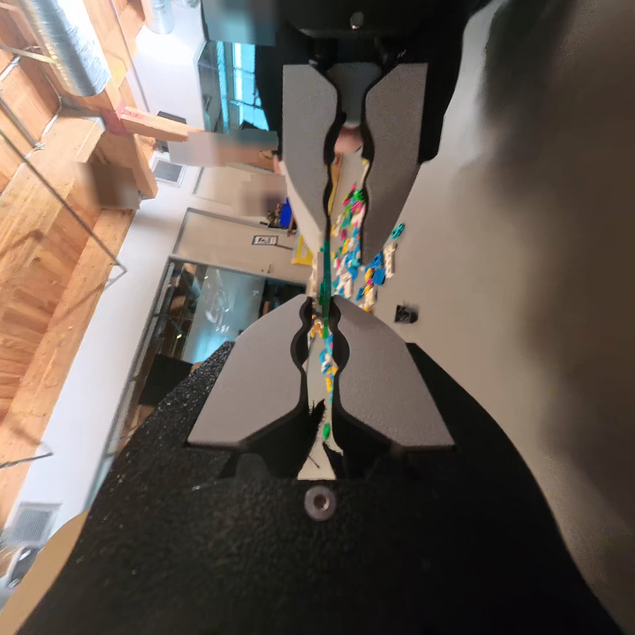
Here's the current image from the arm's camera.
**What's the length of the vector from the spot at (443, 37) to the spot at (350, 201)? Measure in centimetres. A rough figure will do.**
32 centimetres

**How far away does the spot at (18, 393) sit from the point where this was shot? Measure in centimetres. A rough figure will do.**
308 centimetres

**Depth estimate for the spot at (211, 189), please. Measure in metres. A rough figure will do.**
4.71 metres

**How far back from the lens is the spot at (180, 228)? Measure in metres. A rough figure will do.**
4.30 metres

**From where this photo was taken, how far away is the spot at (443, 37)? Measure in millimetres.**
116 millimetres

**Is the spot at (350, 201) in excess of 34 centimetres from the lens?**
yes

